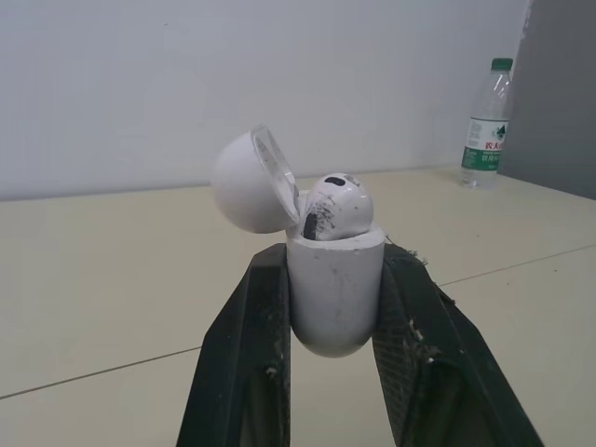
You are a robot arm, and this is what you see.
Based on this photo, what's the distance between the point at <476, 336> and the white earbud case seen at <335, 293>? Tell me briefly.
26 mm
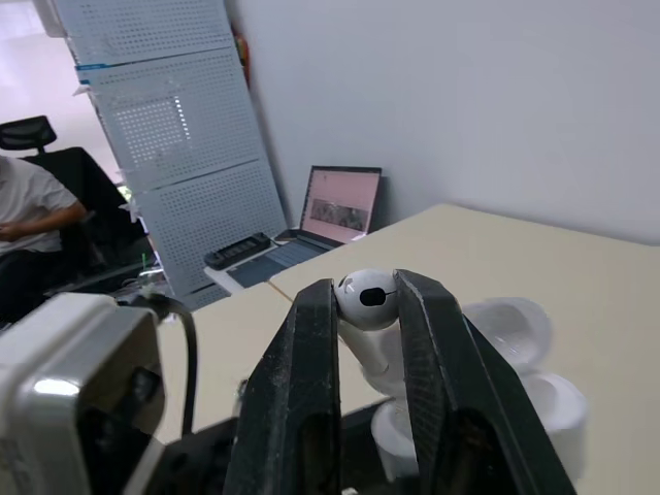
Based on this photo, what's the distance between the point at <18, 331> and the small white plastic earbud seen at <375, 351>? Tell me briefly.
92 mm
